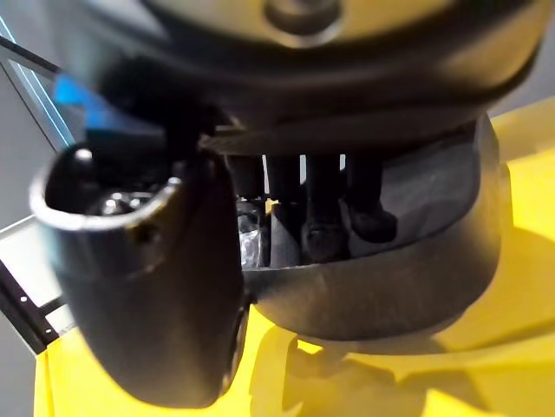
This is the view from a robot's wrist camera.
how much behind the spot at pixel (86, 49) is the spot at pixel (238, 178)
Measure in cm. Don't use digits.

Seven centimetres.

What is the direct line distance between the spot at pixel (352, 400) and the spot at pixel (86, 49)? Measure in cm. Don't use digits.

Twelve centimetres.

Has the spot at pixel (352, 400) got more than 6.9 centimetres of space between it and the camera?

Yes.

